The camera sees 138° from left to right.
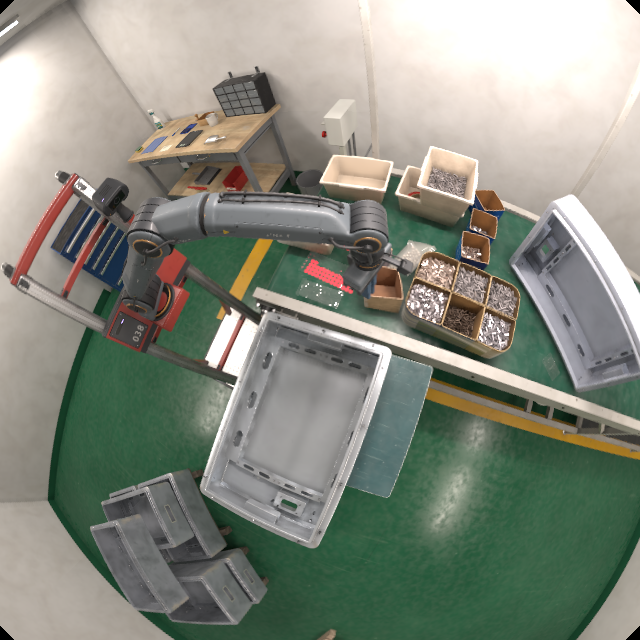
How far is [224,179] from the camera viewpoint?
206.5 cm

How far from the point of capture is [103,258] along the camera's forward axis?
1855 mm

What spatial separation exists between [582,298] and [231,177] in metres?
2.656

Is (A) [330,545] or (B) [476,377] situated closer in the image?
(B) [476,377]

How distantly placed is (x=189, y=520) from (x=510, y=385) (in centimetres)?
191.2

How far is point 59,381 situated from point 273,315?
3075 millimetres

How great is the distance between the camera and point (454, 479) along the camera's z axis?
1349mm

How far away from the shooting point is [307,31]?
0.921 meters

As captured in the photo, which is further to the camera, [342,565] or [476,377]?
[342,565]

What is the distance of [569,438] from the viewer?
1217mm

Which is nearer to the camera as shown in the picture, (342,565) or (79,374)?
(342,565)

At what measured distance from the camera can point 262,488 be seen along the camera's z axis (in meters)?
0.785

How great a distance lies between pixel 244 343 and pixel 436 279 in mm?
1260

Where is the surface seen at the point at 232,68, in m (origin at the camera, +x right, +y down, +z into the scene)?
(-0.656, -1.885, 1.285)

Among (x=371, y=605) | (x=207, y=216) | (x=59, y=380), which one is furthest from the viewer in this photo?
(x=59, y=380)

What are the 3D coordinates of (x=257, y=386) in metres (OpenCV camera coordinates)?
(-0.212, 0.226, 0.869)

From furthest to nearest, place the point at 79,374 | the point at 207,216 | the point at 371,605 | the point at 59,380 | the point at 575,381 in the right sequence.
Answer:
the point at 79,374 → the point at 59,380 → the point at 371,605 → the point at 575,381 → the point at 207,216

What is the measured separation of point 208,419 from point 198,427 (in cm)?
11.6

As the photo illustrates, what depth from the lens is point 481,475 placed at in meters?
1.315

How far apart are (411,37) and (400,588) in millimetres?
3407

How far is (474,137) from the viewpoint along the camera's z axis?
1.242 m

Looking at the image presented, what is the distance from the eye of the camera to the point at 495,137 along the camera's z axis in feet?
3.785

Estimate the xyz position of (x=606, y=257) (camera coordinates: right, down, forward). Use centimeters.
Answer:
(88.2, -19.2, 46.0)
